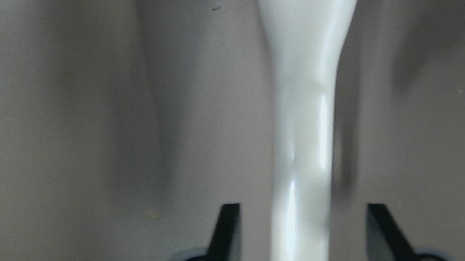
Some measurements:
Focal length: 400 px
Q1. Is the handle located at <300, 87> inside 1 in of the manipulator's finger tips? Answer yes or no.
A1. no

